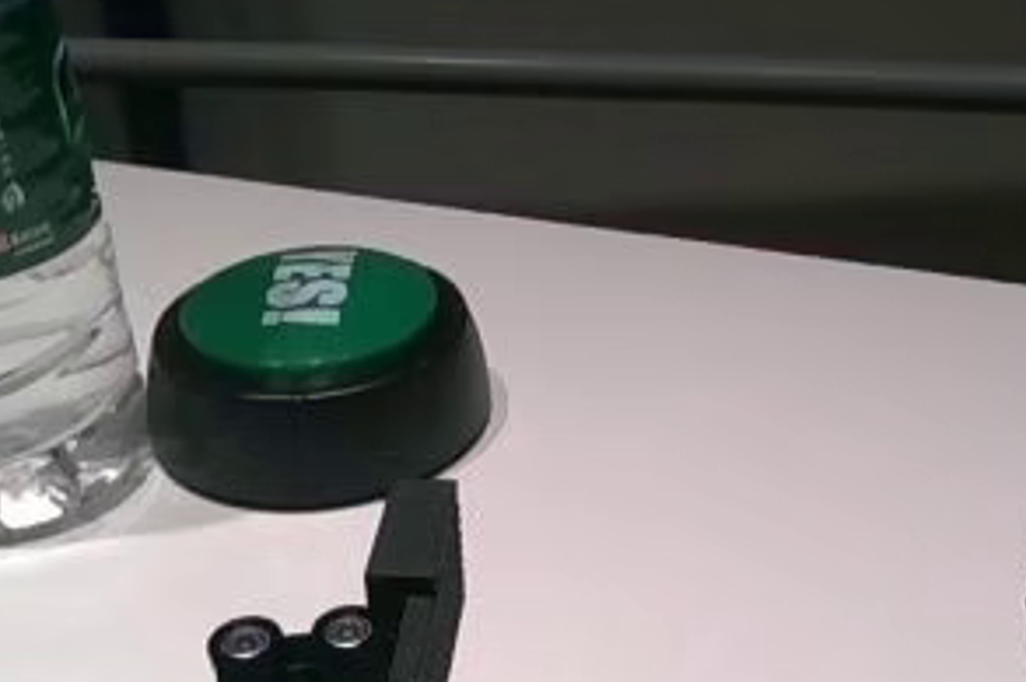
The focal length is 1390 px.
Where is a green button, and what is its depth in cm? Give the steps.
Position in the image: (313, 320)
Edge pixels: (180, 320), (428, 320)
Size in pixels = 428 - 180 = 248 px
Real size ~ 6.2 cm
Distance from the camera = focal length * real size / size in pixels = 1390 * 6.2 / 248 = 34.8 cm
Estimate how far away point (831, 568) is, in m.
0.315
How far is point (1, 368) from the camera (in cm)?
27.4
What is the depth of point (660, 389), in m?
0.381
